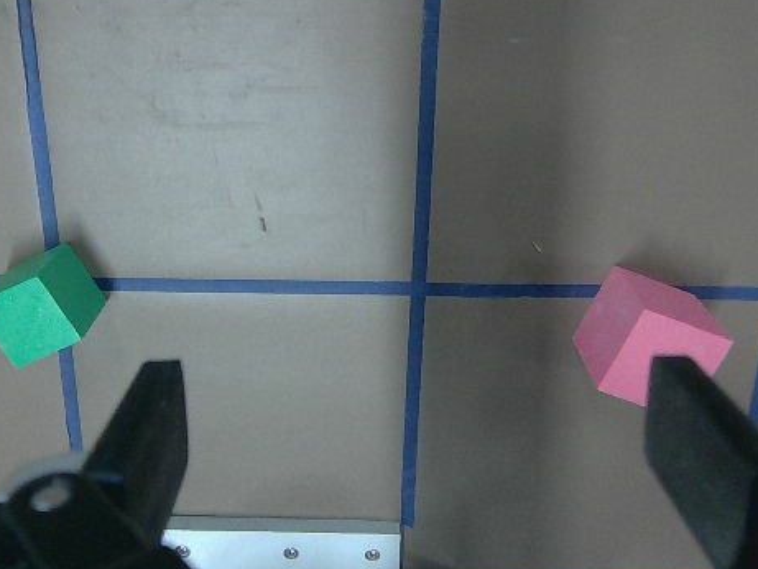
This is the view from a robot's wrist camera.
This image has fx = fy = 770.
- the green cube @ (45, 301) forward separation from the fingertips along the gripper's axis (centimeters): 27.7
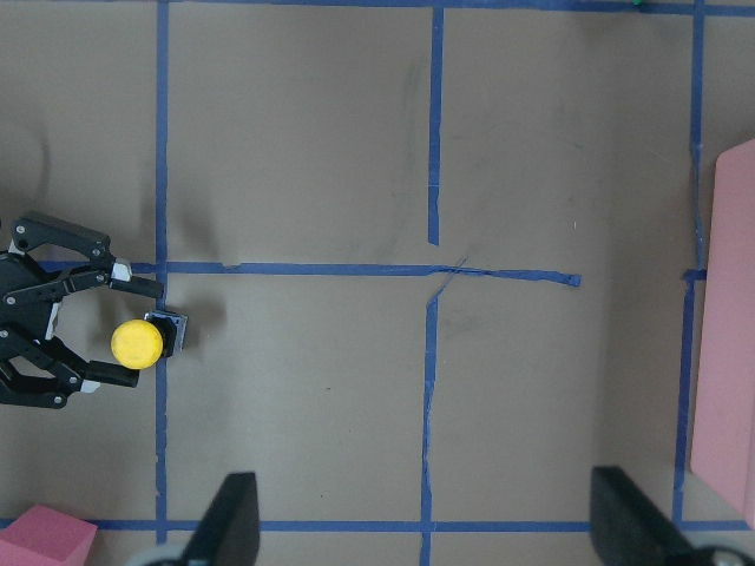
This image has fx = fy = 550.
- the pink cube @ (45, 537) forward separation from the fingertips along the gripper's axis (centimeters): 27.8
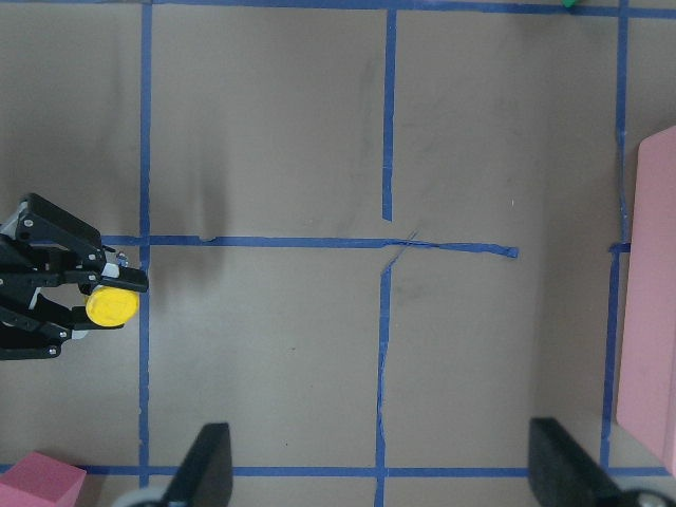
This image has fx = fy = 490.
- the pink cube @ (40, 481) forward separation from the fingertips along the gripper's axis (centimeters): 27.7
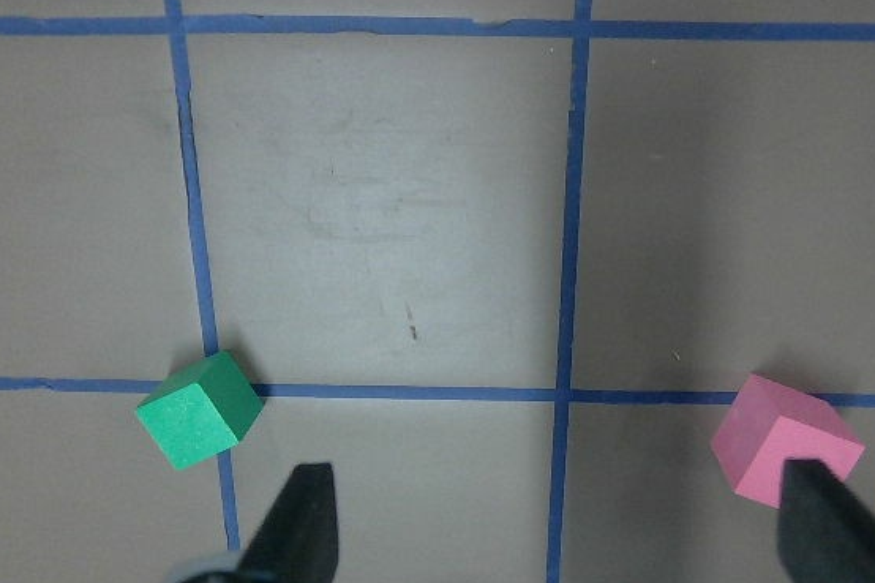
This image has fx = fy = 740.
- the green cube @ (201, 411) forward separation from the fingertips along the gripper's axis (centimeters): 27.8
